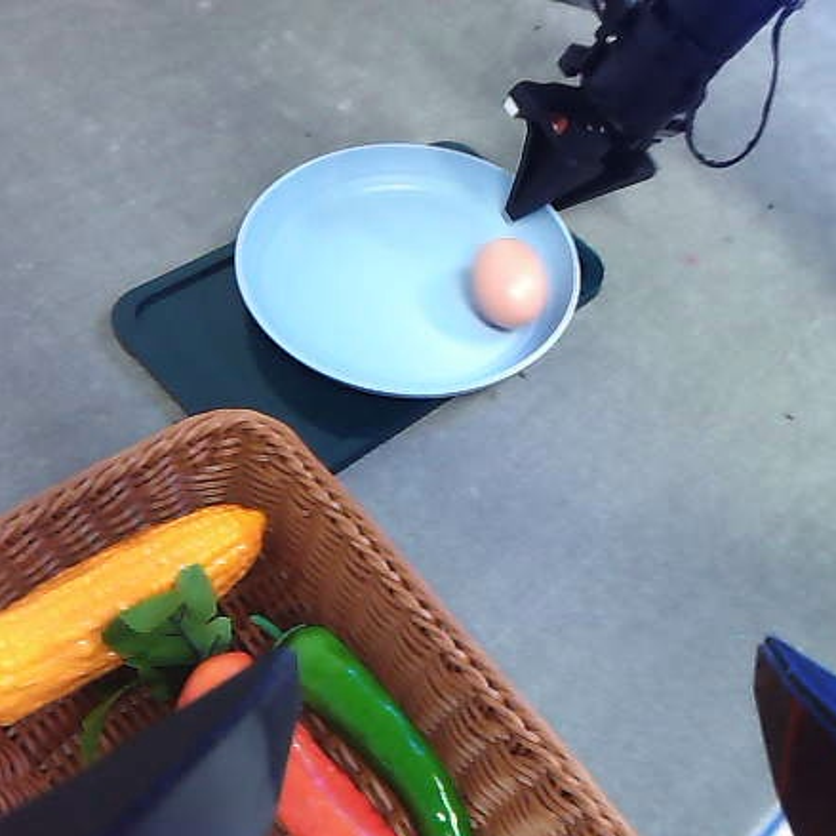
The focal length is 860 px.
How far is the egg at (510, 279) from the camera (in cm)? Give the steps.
True size ≈ 5.7 cm
Opposite edges: (510, 238), (510, 328)
Size in pixels = 328 − 238 = 90 px
Depth = focal length × true size ÷ size in pixels = 860 × 5.7 ÷ 90 = 54.5 cm
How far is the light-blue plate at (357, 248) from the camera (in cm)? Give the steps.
True size ≈ 20.2 cm
Opposite edges: (237, 270), (577, 270)
Size in pixels = 577 − 237 = 340 px
Depth = focal length × true size ÷ size in pixels = 860 × 20.2 ÷ 340 = 51.1 cm
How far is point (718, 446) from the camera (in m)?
0.52
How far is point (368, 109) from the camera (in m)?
0.63
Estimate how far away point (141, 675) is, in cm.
36.2
